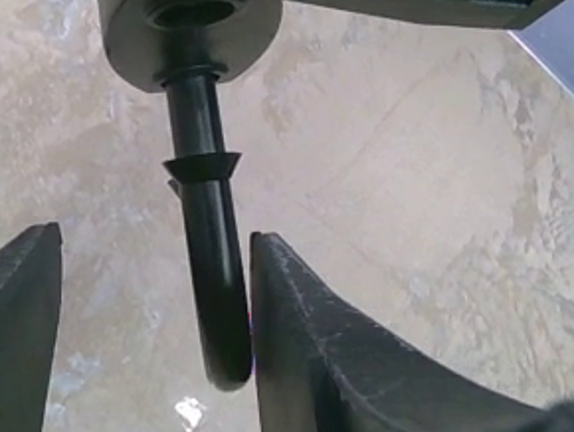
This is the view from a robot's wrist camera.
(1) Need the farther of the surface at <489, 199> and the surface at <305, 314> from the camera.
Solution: The surface at <489, 199>
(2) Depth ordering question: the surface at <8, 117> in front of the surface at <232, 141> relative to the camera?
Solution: Yes
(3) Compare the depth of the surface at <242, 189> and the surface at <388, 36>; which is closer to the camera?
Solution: The surface at <242, 189>
